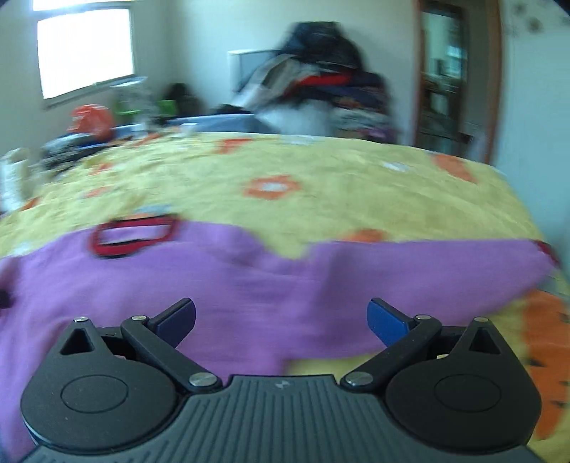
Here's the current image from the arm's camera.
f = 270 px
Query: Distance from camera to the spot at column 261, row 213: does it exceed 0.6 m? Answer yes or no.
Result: no
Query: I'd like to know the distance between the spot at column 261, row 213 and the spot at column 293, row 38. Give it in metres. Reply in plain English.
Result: 1.94 m
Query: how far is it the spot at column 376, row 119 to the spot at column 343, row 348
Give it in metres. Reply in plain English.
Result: Best guess: 2.00 m.
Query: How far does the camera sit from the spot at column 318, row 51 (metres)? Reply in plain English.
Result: The camera is 1.58 m from the spot at column 318, row 51.
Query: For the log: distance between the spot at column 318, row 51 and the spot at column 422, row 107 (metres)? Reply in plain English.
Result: Approximately 1.06 m.
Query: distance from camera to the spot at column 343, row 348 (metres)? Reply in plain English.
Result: Maybe 0.20 m.
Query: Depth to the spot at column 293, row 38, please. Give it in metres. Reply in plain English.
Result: It's 1.61 m away.
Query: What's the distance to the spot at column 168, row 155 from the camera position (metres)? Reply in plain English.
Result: Close to 0.67 m.
